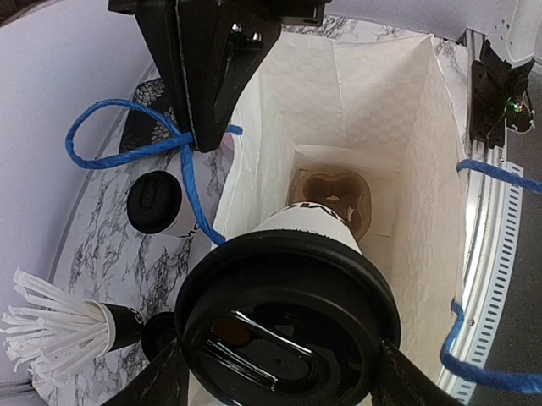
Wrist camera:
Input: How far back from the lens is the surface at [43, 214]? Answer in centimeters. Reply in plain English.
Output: Close to 48.6 centimetres.
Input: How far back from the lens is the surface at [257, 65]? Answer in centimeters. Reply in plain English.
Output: Close to 13.9 centimetres.
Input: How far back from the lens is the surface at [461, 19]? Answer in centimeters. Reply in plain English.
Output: Close to 45.6 centimetres.
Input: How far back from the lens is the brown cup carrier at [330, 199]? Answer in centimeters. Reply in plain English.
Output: Close to 41.2 centimetres.
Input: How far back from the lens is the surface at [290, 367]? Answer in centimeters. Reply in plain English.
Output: Close to 8.7 centimetres.
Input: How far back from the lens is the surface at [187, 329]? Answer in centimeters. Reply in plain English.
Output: Close to 8.3 centimetres.
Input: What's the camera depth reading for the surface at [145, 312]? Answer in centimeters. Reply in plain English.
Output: I'd say 43.8 centimetres.
